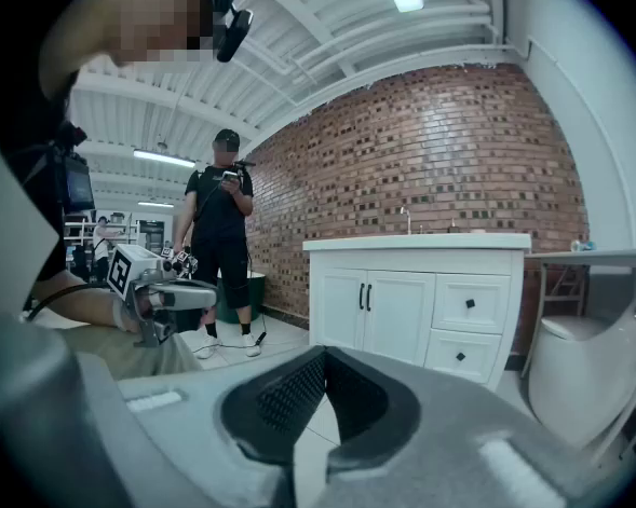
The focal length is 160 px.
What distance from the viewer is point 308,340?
50.92 inches

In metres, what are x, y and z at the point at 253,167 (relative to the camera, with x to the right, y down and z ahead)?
(-1.000, -1.332, 2.287)

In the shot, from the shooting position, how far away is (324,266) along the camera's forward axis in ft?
2.854

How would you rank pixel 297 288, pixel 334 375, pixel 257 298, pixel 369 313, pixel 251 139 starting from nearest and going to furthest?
pixel 334 375, pixel 369 313, pixel 297 288, pixel 257 298, pixel 251 139

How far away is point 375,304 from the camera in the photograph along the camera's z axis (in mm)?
690

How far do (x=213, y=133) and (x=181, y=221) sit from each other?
2.573 meters

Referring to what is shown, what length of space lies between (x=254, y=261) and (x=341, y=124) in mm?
1910

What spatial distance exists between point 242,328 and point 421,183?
171.2 cm

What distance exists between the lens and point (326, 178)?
146.5 centimetres

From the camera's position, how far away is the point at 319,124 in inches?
61.78

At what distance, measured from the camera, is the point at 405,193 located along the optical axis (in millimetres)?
1054

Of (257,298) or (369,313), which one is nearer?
(369,313)

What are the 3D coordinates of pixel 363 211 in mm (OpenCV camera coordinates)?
(355, -335, 1240)

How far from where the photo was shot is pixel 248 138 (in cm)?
236.7

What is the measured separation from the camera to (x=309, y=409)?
7.3 cm

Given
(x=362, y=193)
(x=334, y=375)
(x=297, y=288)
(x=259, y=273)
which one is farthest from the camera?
(x=259, y=273)

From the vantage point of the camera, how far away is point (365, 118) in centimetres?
125.1

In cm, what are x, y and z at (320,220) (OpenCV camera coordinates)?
(1.9, -30.8, 148.2)

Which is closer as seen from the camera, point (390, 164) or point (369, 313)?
point (369, 313)

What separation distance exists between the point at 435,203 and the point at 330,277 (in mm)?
869

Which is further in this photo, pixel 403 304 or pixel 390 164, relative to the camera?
pixel 390 164

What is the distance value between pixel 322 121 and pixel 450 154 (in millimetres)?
1360

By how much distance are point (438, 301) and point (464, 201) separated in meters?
0.777
